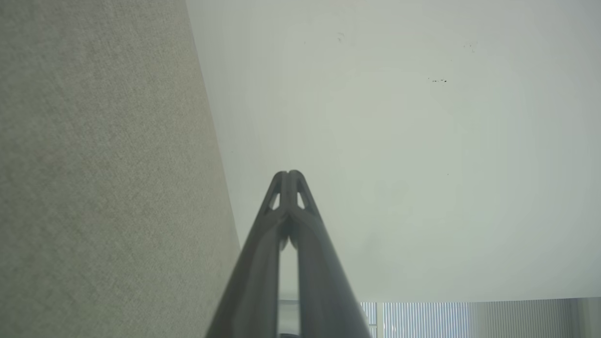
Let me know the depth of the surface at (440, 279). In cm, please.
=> Around 101.0 centimetres.
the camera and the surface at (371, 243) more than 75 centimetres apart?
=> Yes.
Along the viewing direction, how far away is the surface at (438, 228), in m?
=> The surface at (438, 228) sits about 0.920 metres away.
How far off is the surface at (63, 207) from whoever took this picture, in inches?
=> 5.3 inches or so.
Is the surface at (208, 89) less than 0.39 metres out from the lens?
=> No.
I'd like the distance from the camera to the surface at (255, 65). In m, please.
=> The surface at (255, 65) sits about 0.546 metres away.
